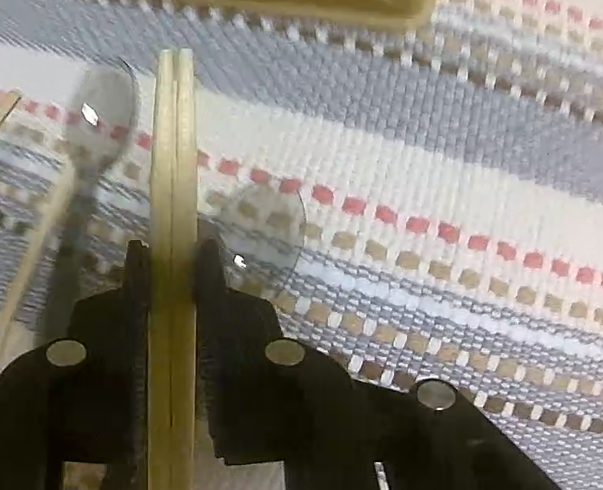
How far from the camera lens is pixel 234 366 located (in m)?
0.09

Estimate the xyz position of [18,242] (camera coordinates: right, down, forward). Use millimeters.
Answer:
(-119, 3, 187)

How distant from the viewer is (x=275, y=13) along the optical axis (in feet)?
0.67

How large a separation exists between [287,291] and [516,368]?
95 mm

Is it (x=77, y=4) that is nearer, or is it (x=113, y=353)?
(x=113, y=353)

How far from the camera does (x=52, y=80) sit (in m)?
0.20

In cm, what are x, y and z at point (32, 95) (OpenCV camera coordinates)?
(-12.7, -6.9, 20.2)

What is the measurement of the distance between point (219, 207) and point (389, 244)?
6.7 centimetres

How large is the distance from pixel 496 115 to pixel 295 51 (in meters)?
0.09

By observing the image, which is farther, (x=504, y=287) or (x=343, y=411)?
(x=504, y=287)

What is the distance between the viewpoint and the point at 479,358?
17.4 centimetres

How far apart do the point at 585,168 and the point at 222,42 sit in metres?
0.17

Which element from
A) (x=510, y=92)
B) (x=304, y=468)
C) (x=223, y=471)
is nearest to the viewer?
(x=304, y=468)

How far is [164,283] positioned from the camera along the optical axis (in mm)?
118

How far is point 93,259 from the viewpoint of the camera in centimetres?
18.4

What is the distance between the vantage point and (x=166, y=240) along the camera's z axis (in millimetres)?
119

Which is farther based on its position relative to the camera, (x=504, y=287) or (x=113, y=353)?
(x=504, y=287)

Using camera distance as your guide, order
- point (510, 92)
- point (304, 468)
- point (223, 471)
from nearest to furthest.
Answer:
point (304, 468) → point (223, 471) → point (510, 92)

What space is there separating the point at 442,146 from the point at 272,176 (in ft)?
0.23

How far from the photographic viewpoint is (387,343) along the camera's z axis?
176mm

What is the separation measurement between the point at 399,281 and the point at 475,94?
0.08 meters

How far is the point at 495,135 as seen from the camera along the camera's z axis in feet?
0.63

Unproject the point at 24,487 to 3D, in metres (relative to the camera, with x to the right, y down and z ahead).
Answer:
(-0.033, 0.034, 0.052)
